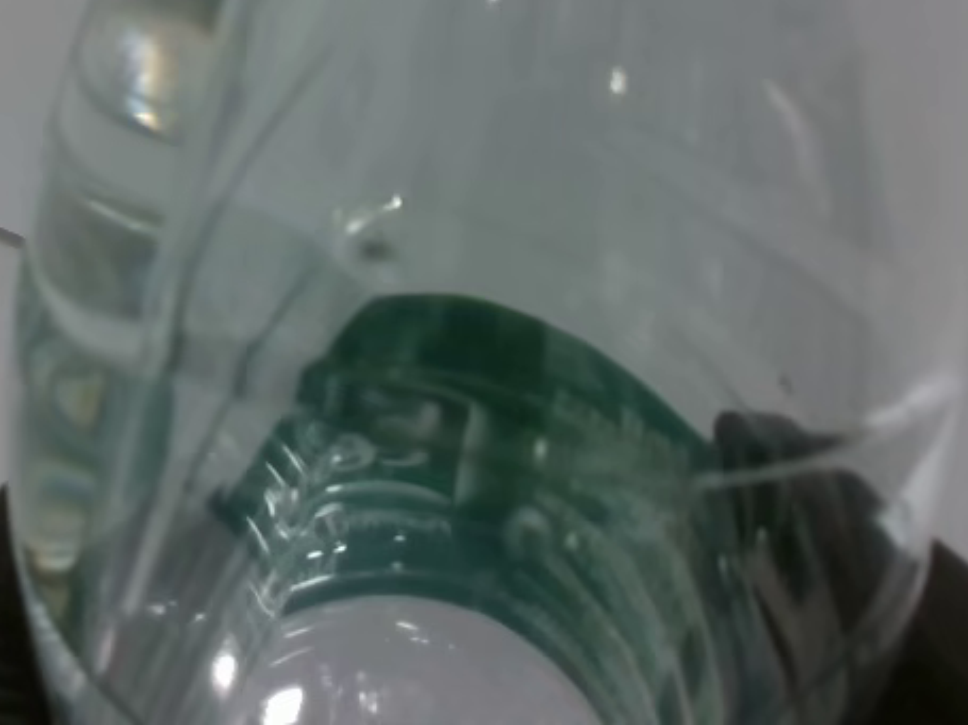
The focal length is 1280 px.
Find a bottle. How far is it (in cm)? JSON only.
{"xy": [490, 237], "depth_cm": 27.8}
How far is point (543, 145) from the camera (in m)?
0.27
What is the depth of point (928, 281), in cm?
24.8
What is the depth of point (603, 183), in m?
0.27
